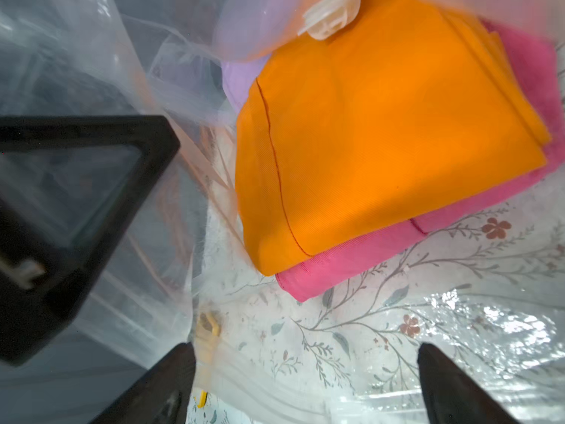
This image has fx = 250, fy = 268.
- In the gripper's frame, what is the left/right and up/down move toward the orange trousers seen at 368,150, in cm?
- right 3.5 cm, up 5.2 cm
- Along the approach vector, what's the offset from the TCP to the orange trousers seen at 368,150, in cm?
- 9.4 cm
